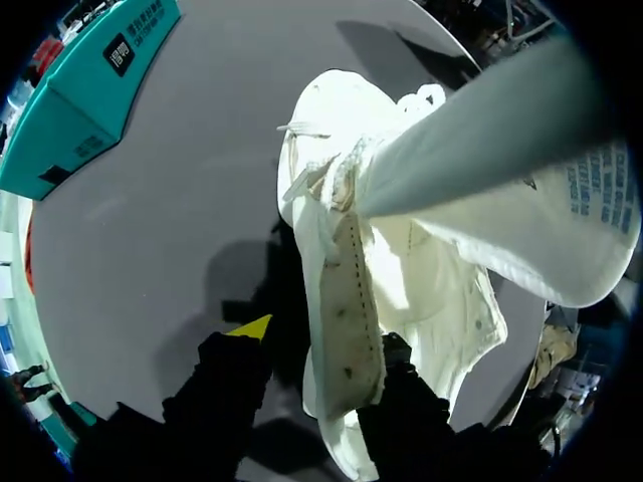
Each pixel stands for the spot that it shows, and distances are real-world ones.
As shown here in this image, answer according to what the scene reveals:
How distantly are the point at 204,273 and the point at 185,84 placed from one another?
216mm

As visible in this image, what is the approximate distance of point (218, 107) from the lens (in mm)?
163

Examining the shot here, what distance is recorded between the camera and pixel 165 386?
13.3cm

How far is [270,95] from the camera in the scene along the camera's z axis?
0.169 meters

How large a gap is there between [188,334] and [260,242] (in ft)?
0.337

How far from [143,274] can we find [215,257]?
3.11 inches

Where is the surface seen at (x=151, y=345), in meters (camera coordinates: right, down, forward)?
(-0.154, 0.099, 0.137)

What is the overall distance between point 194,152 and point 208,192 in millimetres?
45

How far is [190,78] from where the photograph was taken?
0.533ft

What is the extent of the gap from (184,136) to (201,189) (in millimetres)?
65

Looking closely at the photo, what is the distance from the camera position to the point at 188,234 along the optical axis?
15.1 centimetres

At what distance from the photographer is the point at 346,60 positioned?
7.24 inches

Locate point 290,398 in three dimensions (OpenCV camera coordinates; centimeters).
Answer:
(-2.1, 13.7, 14.7)

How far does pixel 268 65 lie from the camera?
6.81 inches

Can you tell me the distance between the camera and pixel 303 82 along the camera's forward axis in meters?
0.174

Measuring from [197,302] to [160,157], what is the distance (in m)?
0.141

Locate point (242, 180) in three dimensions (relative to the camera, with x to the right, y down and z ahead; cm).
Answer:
(-5.8, -4.8, 15.9)

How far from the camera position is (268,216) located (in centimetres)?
15.9

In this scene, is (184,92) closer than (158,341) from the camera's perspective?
No
